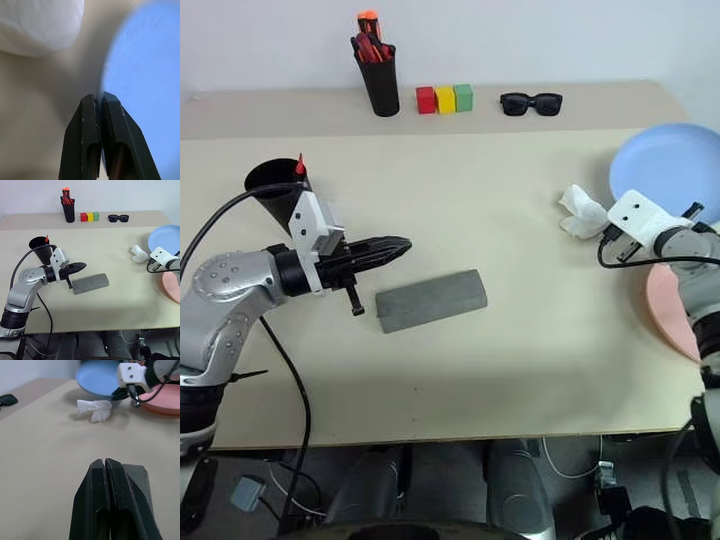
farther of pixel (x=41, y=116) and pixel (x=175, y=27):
pixel (x=175, y=27)
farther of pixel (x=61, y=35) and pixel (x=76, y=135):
pixel (x=61, y=35)
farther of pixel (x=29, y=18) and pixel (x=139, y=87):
pixel (x=139, y=87)
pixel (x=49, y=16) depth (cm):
7.6
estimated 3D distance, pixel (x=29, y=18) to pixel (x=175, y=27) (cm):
14.9
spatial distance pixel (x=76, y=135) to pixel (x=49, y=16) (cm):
6.1
